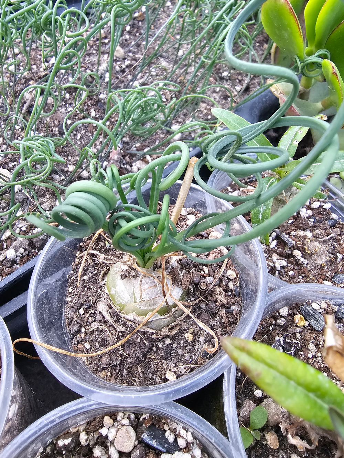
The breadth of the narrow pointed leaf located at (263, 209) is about 0.9 cm.
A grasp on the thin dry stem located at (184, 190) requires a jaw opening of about 0.4 cm.
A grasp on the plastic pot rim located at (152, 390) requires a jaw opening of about 10.0 cm.
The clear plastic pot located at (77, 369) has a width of 10.7 cm.
